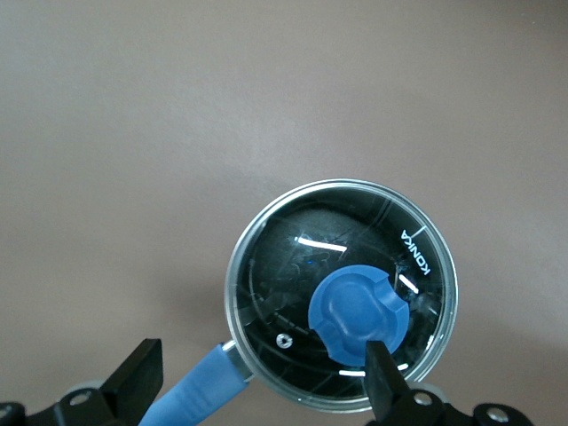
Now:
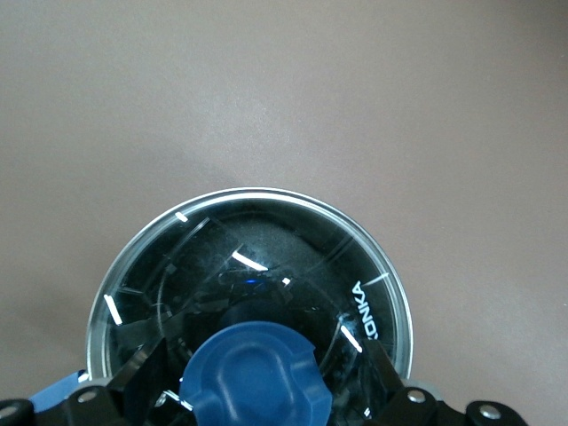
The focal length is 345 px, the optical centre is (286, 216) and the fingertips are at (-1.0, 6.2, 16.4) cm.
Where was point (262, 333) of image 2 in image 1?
[351, 274]
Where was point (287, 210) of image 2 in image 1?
[334, 194]
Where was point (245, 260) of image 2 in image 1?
[309, 242]
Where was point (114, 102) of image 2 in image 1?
[180, 147]
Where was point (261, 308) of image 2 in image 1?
[338, 266]
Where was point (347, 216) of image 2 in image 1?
[384, 185]
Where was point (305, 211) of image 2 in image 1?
[349, 190]
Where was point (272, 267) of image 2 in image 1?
[331, 241]
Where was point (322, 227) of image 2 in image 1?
[364, 200]
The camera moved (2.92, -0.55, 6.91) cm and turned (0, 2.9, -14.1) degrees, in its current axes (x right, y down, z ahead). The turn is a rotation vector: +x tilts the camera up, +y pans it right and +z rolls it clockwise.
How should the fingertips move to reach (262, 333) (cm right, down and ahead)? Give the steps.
Same point in image 1: (351, 274)
Lens distortion: small
With the camera's turn undone = (351, 274) rotated by (0, -2.9, 14.1) degrees = (317, 285)
Shift in x = 317 - 262 = 55 px
Pixels from centre = 317 - 286 = 31 px
Depth = (focal length * move right - pixels from centre * move ahead) / shift = (345 * 2.92 - 31 * 6.91) / 55 = (1007.4 - 214.21) / 55 = 793.19 / 55 = 14.4 cm
Right of the camera = (x - centre x) * depth / focal length = (262 - 286) * 14.4 / 345 = -1.0 cm
Down from the camera = (y - centre y) * depth / focal length = (333 - 216) * 14.4 / 345 = 4.9 cm
Offset = (right, down, depth) - fingertips = (-1.0, 4.9, 14.4) - (-1.0, 6.2, 16.4) = (0.0, -1.3, -2.0) cm
Between the fingers? maybe
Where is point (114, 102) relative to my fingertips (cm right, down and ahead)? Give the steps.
Same point in image 1: (180, 147)
Lens distortion: small
With the camera's turn undone = (180, 147) rotated by (0, -2.9, 14.1) degrees = (181, 120)
Shift in x = 181 - 114 = 67 px
Pixels from centre = 181 - 286 = -105 px
Depth = (focal length * move right - pixels from centre * move ahead) / shift = (345 * 2.92 - (-105) * 6.91) / 67 = (1007.4 - (-725.55)) / 67 = 1732.95 / 67 = 25.9 cm
Right of the camera: about -13.0 cm
Down from the camera: about -8.7 cm
Offset = (right, down, depth) - fingertips = (-13.0, -8.7, 25.9) - (-1.0, 6.2, 16.4) = (-12.0, -14.9, 9.5) cm
Between the fingers? no
